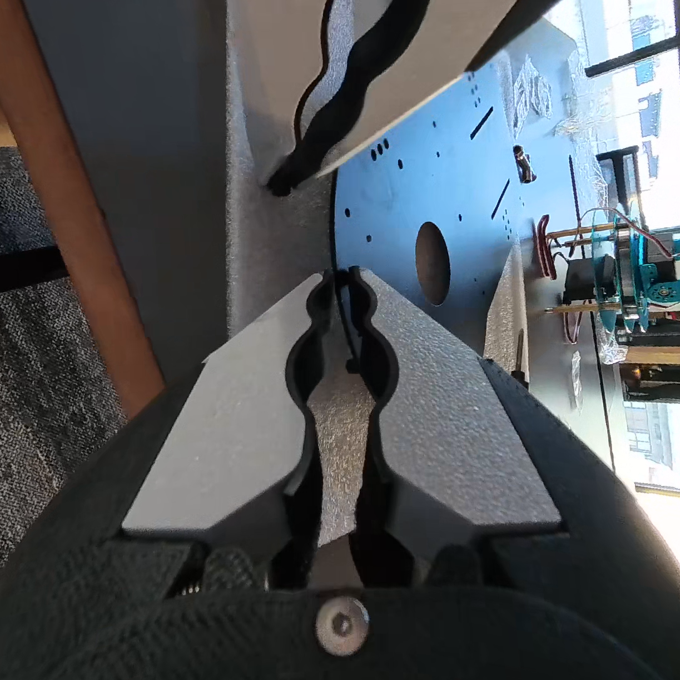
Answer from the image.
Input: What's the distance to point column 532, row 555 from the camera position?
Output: ~2.4 inches
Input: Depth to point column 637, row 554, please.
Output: ~2.4 inches
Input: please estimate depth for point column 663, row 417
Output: ~139.6 inches
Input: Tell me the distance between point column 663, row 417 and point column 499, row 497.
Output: ~171.7 inches
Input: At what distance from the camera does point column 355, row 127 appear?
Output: ~4.7 inches
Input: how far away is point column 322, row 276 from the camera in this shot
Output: ~5.0 inches
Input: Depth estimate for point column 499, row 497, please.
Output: ~2.7 inches
